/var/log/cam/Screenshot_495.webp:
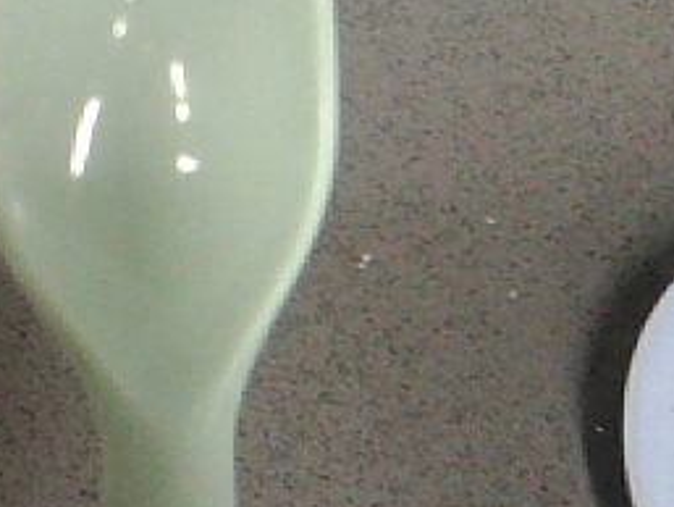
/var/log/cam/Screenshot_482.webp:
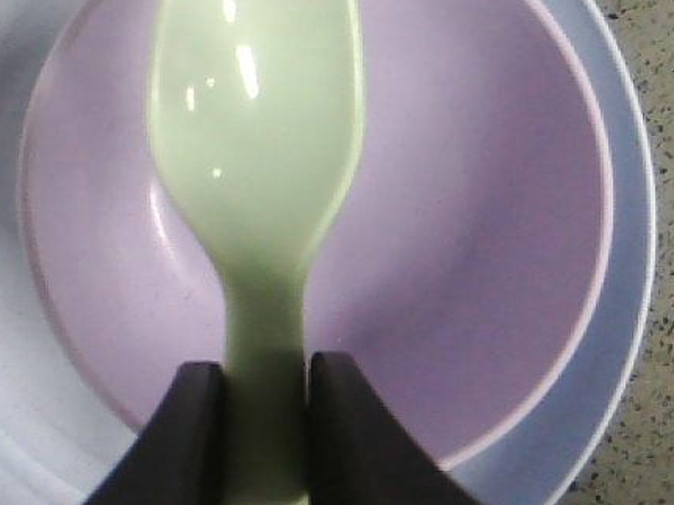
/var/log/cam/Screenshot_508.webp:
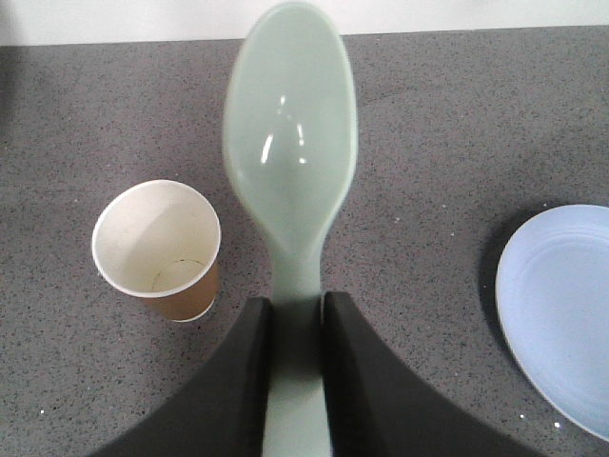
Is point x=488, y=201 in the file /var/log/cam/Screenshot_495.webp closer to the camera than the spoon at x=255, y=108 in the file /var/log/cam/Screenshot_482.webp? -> No.
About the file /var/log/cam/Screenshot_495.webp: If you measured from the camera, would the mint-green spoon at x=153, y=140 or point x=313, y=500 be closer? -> mint-green spoon at x=153, y=140
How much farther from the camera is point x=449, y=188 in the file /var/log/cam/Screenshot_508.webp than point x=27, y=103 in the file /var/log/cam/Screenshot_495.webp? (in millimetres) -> 398
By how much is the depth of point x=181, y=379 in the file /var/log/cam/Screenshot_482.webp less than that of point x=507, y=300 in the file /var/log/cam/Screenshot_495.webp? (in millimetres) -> 405
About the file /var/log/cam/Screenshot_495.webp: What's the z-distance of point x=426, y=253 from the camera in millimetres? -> 516
